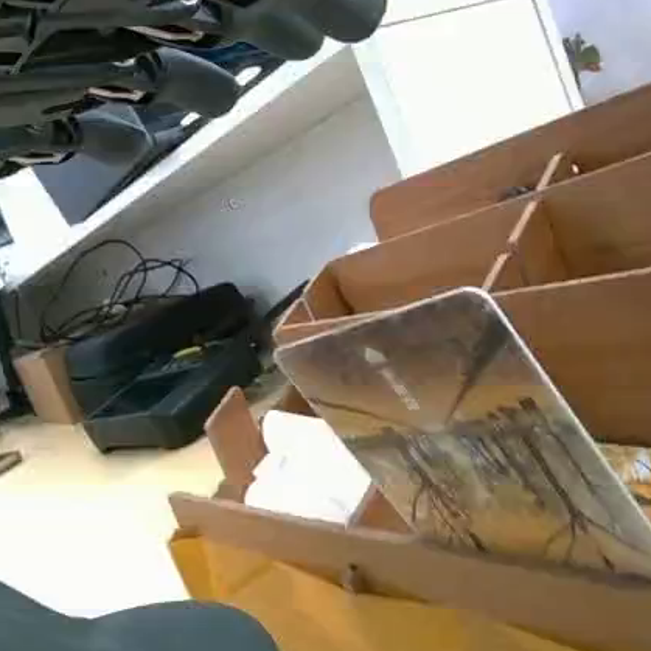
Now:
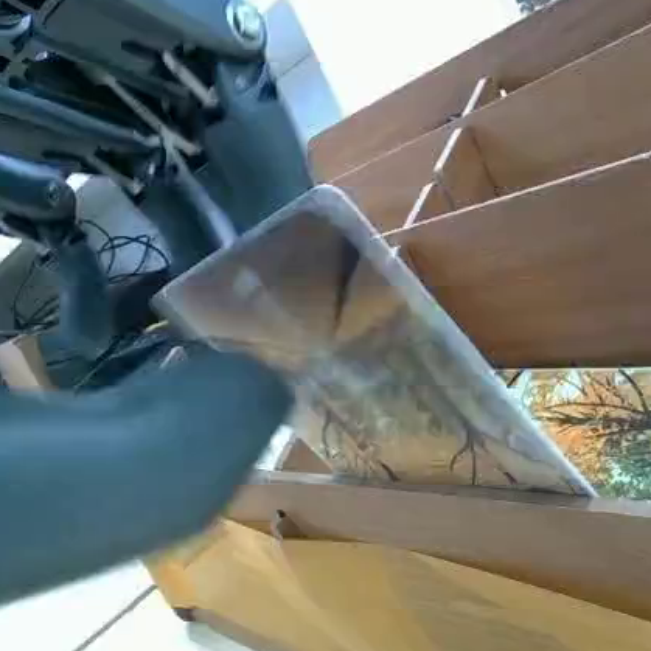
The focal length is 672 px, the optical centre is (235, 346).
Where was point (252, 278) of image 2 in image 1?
[375, 356]
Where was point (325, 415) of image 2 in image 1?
[420, 483]
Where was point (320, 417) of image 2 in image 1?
[415, 484]
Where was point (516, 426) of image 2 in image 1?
[626, 518]
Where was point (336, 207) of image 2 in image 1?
[479, 306]
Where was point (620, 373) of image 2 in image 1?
out of view
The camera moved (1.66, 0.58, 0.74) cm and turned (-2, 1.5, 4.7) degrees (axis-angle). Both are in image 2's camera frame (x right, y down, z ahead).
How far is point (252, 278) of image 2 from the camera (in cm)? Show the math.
Same point in image 1: (375, 356)
Lens distortion: small
With the camera's turn undone = (375, 356) rotated by (2, -1.5, -4.7) degrees = (356, 322)
Disparity in x = 356 - 252 = 104 px
Pixels from centre = 356 - 235 = 121 px
Depth = (focal length * move right - pixels from centre * move ahead) / disparity = (672 * 1.66 - 121 * 0.74) / 104 = (1115.52 - 89.54) / 104 = 1025.98 / 104 = 9.9 cm
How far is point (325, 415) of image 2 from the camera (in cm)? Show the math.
Same point in image 1: (420, 483)
Lens distortion: small
With the camera's turn undone = (420, 483) rotated by (2, -1.5, -4.7) degrees = (410, 443)
Disparity in x = 410 - 325 = 85 px
Pixels from centre = 410 - 235 = 175 px
Depth = (focal length * move right - pixels from centre * move ahead) / disparity = (672 * 1.66 - 175 * 0.74) / 85 = (1115.52 - 129.5) / 85 = 986.02 / 85 = 11.6 cm
